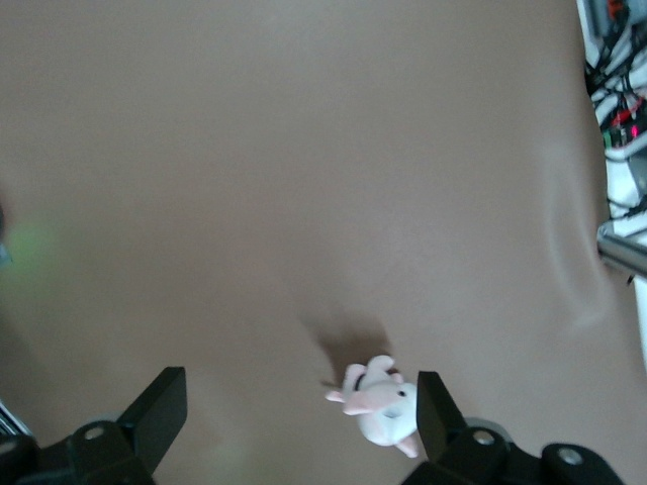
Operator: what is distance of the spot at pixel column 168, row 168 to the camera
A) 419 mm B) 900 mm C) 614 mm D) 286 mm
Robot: C
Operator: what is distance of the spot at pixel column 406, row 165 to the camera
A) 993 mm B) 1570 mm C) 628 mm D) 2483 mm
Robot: C
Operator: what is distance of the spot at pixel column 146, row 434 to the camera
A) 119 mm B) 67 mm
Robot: A
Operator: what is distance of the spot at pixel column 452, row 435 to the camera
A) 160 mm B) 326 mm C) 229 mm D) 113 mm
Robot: D
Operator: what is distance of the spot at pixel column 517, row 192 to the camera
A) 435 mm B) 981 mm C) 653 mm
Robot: C
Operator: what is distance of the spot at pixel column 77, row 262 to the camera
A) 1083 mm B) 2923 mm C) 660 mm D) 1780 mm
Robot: C
